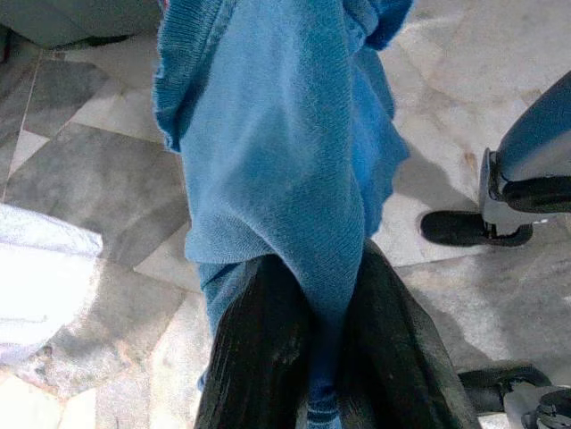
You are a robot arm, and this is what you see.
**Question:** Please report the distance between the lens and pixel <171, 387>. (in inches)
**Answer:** 28.8

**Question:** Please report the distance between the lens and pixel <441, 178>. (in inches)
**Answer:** 28.8

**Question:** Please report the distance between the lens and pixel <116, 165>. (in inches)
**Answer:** 34.5

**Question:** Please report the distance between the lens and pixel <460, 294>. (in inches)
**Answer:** 26.3

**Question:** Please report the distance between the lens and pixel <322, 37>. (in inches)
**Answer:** 2.9

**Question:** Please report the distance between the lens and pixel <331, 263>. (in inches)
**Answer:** 2.5

